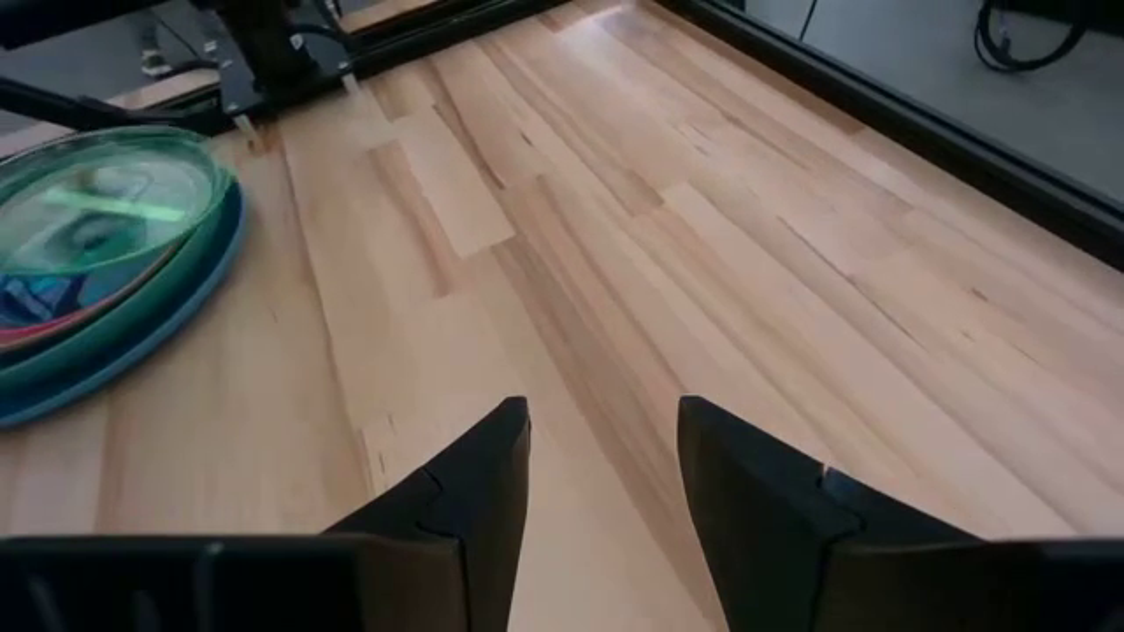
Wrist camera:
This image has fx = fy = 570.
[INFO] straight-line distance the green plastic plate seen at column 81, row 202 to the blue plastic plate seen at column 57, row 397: 0.197 meters
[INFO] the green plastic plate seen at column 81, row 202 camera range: 0.444 meters
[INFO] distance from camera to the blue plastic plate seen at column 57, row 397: 0.330 meters
